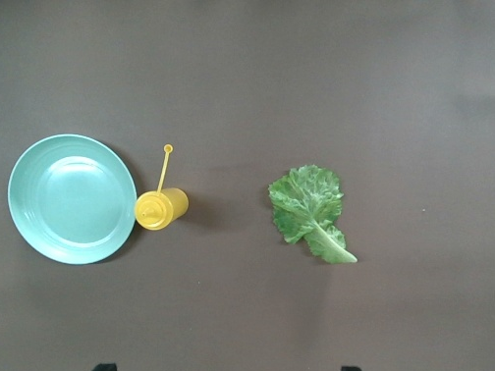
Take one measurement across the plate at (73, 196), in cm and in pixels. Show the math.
Physical span ≈ 19.8 cm
Opposite edges: (72, 134), (72, 263)
Span in pixels = 263 - 134 = 129 px
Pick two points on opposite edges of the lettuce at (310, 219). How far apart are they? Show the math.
Physical span ≈ 13.9 cm
Opposite edges: (299, 168), (318, 255)
Span in pixels = sqrt((318 - 299)^2 + (255 - 168)^2) = 89 px
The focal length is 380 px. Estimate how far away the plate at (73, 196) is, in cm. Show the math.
Distance = focal length * physical span / span in pixels = 380 * 19.8 / 129 = 58.3 cm
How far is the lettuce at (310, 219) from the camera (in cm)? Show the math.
Distance = focal length * physical span / span in pixels = 380 * 13.9 / 89 = 59.3 cm
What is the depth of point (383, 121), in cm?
58.5
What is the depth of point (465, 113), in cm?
58.3
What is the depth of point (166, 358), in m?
0.647
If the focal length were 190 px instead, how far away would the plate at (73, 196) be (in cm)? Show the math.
Distance = focal length * physical span / span in pixels = 190 * 19.8 / 129 = 29.2 cm
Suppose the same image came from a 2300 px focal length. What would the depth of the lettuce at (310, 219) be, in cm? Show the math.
Distance = focal length * physical span / span in pixels = 2300 * 13.9 / 89 = 359.2 cm
